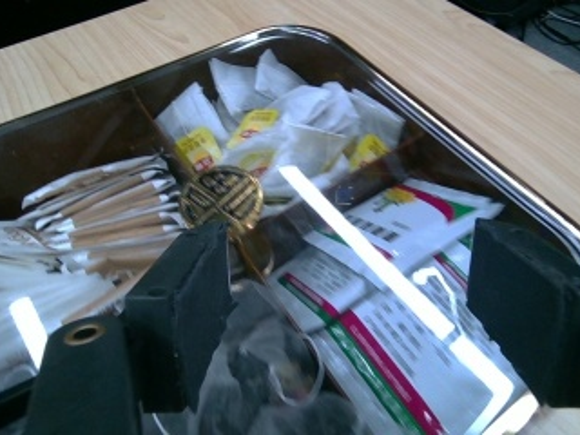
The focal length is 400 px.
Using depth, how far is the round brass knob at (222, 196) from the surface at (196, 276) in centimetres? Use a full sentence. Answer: The estimated distance from the surface at (196, 276) to the round brass knob at (222, 196) is 8.2 cm.
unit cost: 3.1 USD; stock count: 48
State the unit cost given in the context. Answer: The unit cost is 3.1 USD.
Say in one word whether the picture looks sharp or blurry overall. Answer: Blurry
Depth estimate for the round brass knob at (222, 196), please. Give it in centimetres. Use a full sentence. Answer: The distance between the lens and the round brass knob at (222, 196) is 15.6 cm.
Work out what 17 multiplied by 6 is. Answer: 17 multiplied by 6 is 102.
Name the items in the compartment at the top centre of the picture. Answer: Tea bags with yellow tags
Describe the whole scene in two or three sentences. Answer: A dark brown box with a clear lid sits on a light wood-grain surface, holding tea bags, paper packets and other small items in separate compartments. A round, ornate brass-coloured knob is near the middle of the lid, and two dark gripper fingers reach in from the lower part of the view.
